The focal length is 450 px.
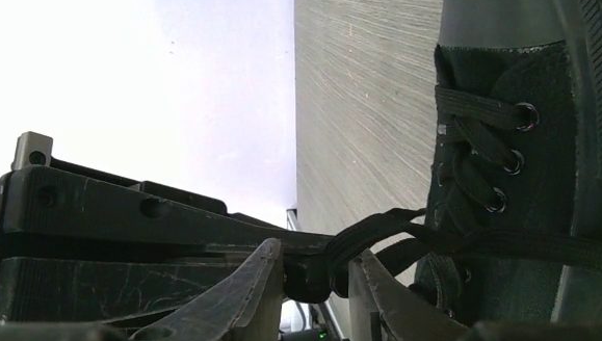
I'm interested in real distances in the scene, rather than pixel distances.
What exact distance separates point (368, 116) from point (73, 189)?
269 mm

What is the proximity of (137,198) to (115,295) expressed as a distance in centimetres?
3.4

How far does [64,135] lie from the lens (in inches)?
27.65

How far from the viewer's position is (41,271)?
0.139m

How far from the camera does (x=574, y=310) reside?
0.141m

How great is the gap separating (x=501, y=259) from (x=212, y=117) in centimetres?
63.1

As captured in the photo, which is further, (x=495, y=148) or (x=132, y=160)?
(x=132, y=160)

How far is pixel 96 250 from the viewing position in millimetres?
153

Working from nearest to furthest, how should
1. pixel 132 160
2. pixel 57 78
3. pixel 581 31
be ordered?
pixel 581 31
pixel 57 78
pixel 132 160

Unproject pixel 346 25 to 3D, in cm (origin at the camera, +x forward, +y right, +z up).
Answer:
(41.5, 4.2, 13.2)

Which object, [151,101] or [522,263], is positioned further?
[151,101]

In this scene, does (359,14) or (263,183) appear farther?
(263,183)

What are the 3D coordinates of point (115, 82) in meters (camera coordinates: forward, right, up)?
(0.687, -0.274, 0.129)

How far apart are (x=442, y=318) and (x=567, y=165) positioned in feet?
0.264

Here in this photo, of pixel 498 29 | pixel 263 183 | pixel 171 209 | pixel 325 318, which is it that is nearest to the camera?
pixel 498 29

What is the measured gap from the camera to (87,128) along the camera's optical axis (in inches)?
27.75

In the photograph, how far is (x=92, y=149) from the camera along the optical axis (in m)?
0.718

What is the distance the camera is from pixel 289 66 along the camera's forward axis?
28.51 inches

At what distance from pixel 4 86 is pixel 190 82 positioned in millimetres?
254

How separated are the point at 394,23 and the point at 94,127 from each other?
21.53 inches

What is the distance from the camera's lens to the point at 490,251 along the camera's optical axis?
0.145 m

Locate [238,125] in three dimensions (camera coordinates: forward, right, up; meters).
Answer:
(0.752, -0.102, 0.074)

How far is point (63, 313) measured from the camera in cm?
13.9
